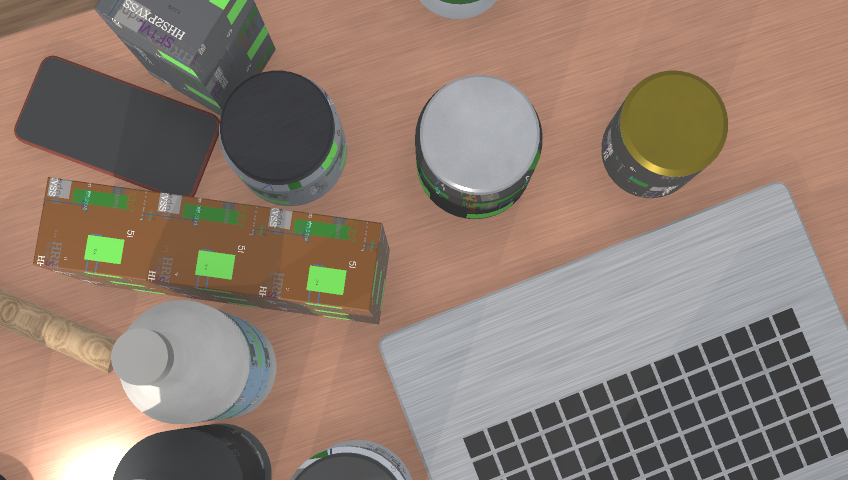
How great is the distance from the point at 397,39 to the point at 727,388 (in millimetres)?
363

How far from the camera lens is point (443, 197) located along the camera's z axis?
948 mm

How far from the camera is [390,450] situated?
3.250ft

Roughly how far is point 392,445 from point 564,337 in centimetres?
15.1

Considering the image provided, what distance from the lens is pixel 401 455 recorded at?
3.269ft

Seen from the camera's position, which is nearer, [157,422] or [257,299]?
[257,299]

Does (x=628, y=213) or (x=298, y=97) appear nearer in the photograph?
(x=298, y=97)

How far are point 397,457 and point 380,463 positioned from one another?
123 millimetres

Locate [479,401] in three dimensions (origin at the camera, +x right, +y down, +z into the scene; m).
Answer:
(0.041, 0.119, 0.989)

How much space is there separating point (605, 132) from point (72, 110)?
404 mm

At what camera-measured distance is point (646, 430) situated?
985mm

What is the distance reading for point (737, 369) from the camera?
0.990 meters

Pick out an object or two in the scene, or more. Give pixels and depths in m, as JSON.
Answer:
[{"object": "can", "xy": [664, 134], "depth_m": 0.911}, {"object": "box", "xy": [213, 250], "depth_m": 0.850}]

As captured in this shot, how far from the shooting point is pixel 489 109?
2.967ft

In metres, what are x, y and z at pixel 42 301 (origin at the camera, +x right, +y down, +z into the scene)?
(-0.288, 0.046, 1.010)

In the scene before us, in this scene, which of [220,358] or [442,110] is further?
[442,110]

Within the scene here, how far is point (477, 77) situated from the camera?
907 mm

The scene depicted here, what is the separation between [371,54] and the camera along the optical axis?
1031mm
